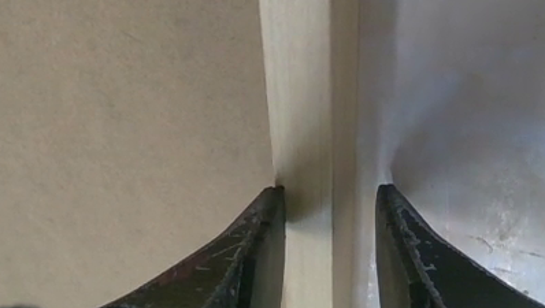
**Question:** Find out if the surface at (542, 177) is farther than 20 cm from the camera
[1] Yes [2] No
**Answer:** [2]

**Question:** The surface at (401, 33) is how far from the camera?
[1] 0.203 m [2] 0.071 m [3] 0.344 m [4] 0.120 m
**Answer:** [4]

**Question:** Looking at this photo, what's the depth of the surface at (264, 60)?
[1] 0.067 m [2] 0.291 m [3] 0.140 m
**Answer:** [3]

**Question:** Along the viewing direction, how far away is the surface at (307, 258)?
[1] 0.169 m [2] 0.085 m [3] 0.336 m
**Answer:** [1]

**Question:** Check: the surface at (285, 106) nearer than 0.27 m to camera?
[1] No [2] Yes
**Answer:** [2]

